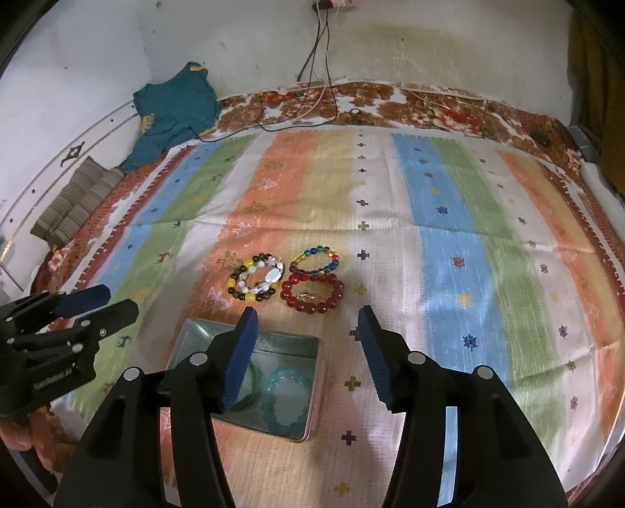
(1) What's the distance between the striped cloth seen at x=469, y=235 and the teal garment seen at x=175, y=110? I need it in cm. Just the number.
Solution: 107.7
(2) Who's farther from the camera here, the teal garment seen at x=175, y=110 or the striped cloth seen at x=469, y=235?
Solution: teal garment
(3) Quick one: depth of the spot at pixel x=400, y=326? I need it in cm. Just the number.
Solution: 25.1
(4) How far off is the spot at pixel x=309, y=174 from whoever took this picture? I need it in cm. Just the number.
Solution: 46.8
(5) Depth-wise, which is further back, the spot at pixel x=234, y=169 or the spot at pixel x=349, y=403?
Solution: spot at pixel x=234, y=169
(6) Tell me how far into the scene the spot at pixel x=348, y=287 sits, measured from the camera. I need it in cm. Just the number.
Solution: 29.6
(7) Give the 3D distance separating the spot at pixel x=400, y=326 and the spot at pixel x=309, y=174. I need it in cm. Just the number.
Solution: 34.3
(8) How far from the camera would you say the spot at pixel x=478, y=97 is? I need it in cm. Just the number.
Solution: 64.1
